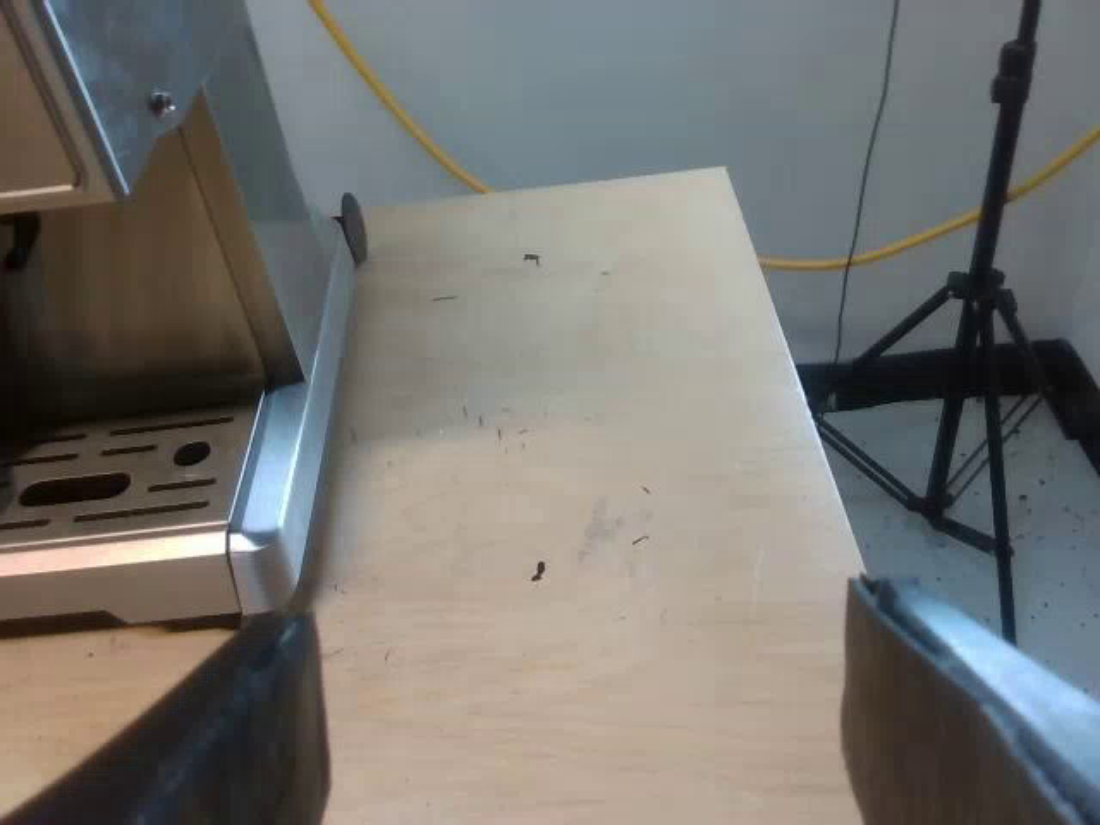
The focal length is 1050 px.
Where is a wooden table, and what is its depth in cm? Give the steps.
Pixel: (568, 428)
Endpoints: (331, 496), (836, 497)
Size in the image = √((836 - 331)² + (497 - 496)²) = 505 px
Physical size ≈ 27.9 cm
Depth = focal length × physical size / size in the image = 1050 × 27.9 / 505 = 58.0 cm
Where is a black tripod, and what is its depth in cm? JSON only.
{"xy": [971, 346], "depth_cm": 128.4}
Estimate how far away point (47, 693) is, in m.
0.51
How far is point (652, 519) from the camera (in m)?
0.56
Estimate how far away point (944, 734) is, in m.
0.09
